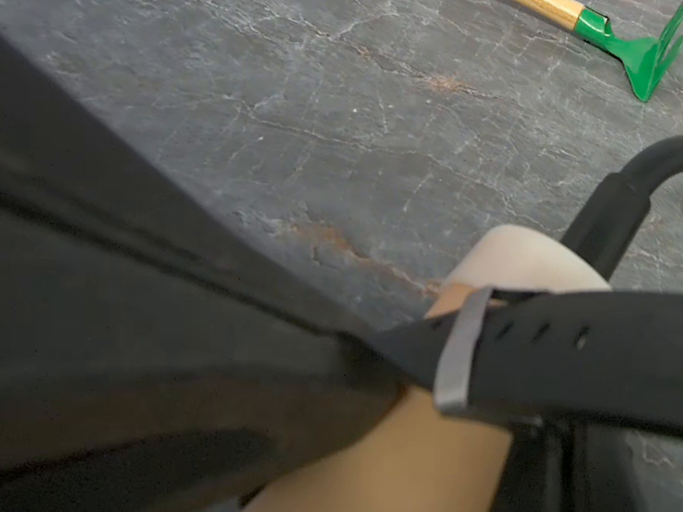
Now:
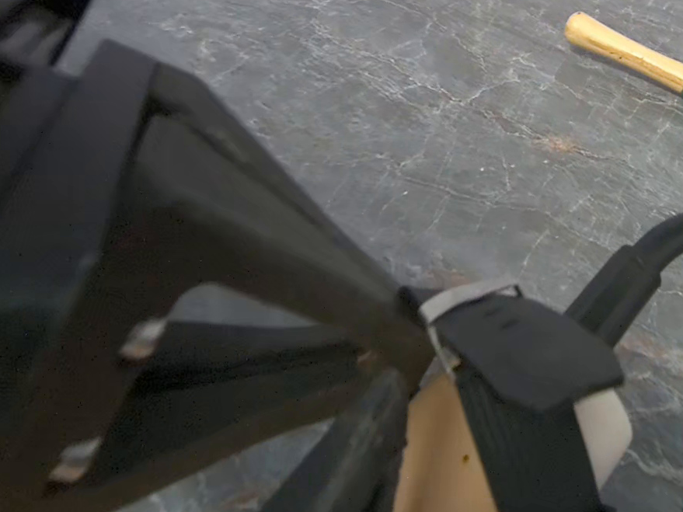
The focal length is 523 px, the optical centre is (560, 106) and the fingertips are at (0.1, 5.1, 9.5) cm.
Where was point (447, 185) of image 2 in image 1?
[312, 128]
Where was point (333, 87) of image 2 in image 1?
[164, 16]
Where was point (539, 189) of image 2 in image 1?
[421, 131]
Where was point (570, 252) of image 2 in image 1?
[455, 196]
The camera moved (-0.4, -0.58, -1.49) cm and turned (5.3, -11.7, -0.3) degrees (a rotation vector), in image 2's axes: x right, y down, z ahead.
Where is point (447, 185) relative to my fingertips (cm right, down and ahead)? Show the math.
Same point in image 1: (312, 128)
Lens distortion: small
Corrected for the turn = (312, 128) rotated by (-5.3, 11.7, 0.3) degrees = (431, 173)
Disparity in x = 431 − 447 = -16 px
Pixels from centre = 431 − 560 = -129 px
Depth = (focal length × move right − pixels from centre × move ahead) / disparity = (523 × (-0.4) − (-129) × (-1.49)) / (-16) = (-209.2 − 192.21) / (-16) = -401.41 / (-16) = 25.1 cm
Right of the camera ≈ -5.5 cm
Down from the camera ≈ 3.5 cm
From the fingertips = (right, down, depth) − fingertips = (-5.5, 3.5, 25.1) − (0.1, 5.1, 9.5) = (-5.6, -1.6, 15.6) cm
Between the fingers? no
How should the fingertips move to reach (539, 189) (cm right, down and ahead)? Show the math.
Same point in image 1: (421, 131)
Lens distortion: small, but non-square pixels can throw off triangulation
Depth by eye ≈ 26.6 cm
Right of the camera ≈ -1.1 cm
Down from the camera ≈ 3.9 cm
From the fingertips = (right, down, depth) − fingertips = (-1.1, 3.9, 26.6) − (0.1, 5.1, 9.5) = (-1.2, -1.2, 17.1) cm
Between the fingers? no
